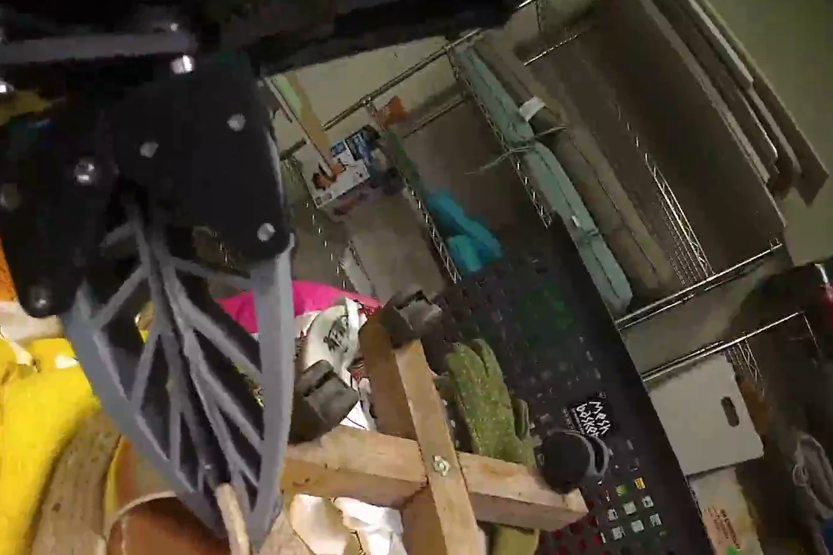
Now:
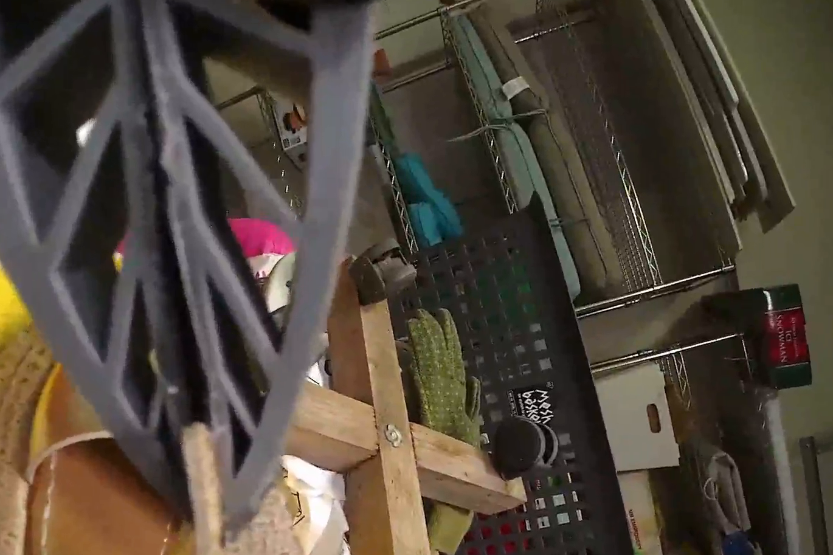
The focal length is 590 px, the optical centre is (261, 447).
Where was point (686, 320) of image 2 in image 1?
[747, 306]
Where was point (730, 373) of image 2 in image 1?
[799, 353]
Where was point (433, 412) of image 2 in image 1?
[481, 438]
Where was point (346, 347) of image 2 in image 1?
[387, 389]
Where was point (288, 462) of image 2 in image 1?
[343, 503]
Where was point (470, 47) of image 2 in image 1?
[481, 78]
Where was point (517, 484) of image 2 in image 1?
[575, 496]
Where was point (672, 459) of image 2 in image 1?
[756, 451]
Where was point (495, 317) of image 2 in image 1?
[536, 338]
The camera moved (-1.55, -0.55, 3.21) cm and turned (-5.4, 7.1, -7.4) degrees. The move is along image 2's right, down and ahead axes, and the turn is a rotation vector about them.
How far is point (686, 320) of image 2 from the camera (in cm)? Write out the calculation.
Match in image 1: (747, 306)
Lens distortion: too large to triangulate
Depth ≈ 206.8 cm
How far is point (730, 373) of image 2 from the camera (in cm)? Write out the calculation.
Match in image 1: (799, 353)
Lens distortion: too large to triangulate
Depth ≈ 182.4 cm
